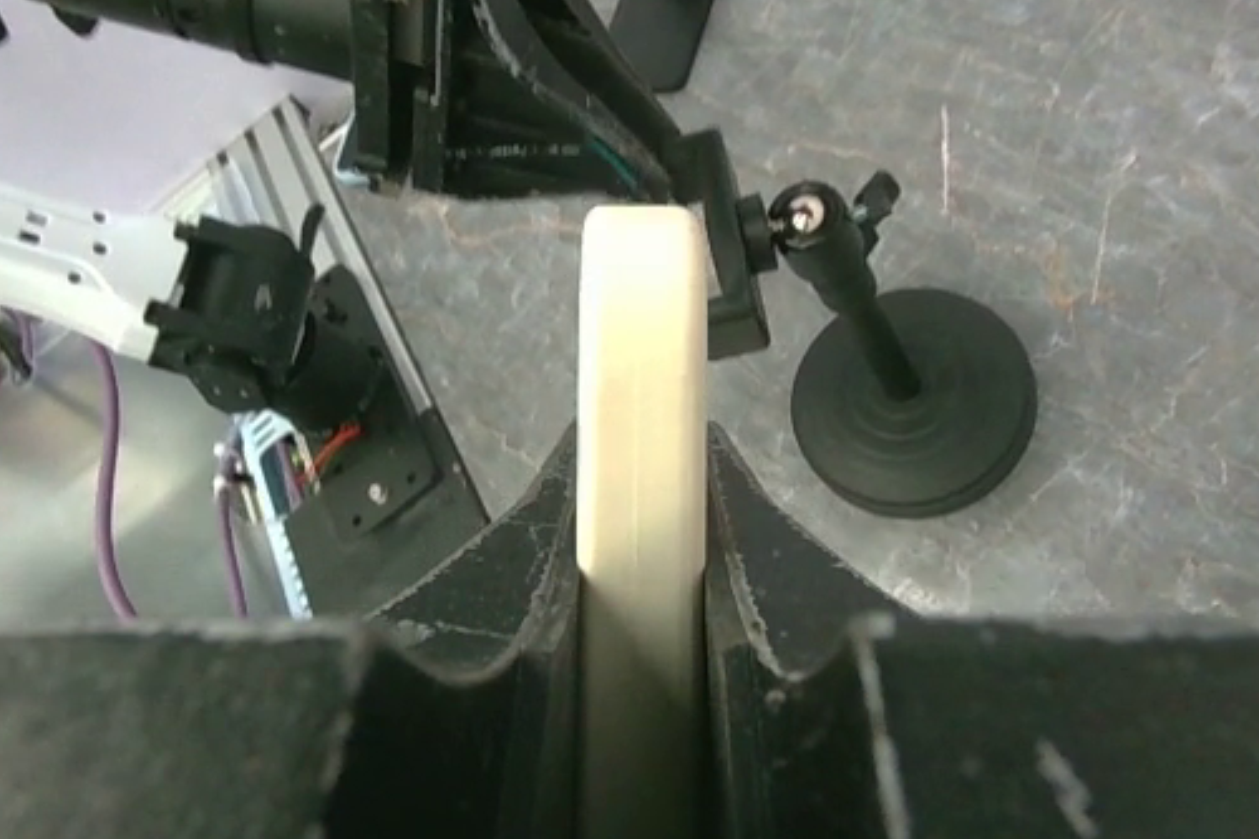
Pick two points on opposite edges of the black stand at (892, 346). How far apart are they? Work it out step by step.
Real size ≈ 9.8 cm
Edge pixels: (806, 356), (1014, 333)
Size in the image = √((1014 - 806)² + (356 - 333)²) = 209 px
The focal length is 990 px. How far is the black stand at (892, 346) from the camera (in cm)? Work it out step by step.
Distance from the camera = focal length × real size / size in the image = 990 × 9.8 / 209 = 46.4 cm
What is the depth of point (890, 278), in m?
0.501
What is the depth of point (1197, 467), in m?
0.402
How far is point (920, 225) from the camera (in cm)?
50.8
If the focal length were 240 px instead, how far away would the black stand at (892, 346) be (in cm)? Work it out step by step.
Distance from the camera = focal length × real size / size in the image = 240 × 9.8 / 209 = 11.3 cm
